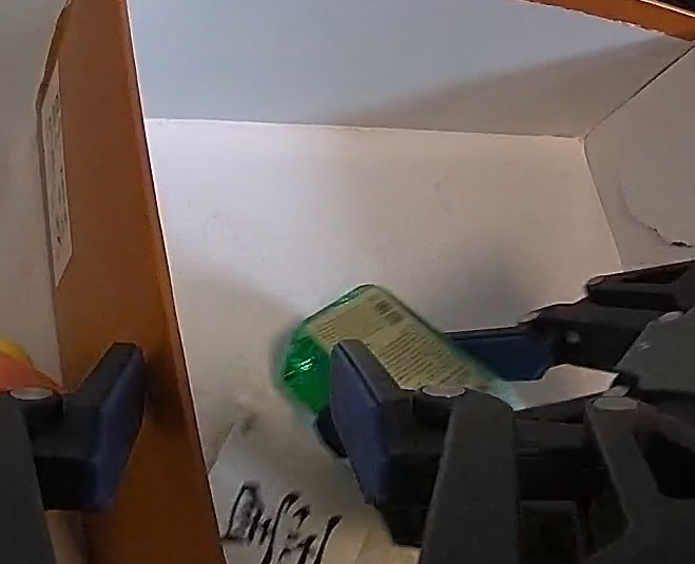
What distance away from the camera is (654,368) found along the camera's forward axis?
0.189m

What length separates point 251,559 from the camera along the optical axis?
23.6 centimetres

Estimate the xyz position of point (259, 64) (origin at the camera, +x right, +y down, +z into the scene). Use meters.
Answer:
(-0.032, -0.081, 0.282)

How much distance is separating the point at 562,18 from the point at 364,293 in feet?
0.470

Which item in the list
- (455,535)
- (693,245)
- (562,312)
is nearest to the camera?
(455,535)

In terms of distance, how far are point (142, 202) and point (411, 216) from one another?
0.204 meters

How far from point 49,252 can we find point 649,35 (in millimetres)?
283

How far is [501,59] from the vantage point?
1.074ft

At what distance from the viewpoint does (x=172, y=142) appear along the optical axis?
305 millimetres

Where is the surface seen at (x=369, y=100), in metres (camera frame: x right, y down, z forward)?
(0.010, -0.078, 0.334)

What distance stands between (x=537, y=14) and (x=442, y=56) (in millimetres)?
44

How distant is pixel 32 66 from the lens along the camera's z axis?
0.292 m

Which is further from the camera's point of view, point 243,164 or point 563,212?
point 563,212

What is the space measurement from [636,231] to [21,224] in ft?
1.002

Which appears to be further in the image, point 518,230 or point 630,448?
point 518,230

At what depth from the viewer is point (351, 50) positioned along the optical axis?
11.38 inches

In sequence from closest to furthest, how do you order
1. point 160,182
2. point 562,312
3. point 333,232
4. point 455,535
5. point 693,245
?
point 455,535 → point 562,312 → point 160,182 → point 333,232 → point 693,245

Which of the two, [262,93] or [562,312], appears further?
[262,93]

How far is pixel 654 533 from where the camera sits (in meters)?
0.071

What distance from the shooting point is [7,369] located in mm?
210

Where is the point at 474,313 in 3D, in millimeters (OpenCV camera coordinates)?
(57, 15, 347)

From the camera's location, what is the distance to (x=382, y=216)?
1.128 feet

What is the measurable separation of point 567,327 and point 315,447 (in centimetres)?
9.5
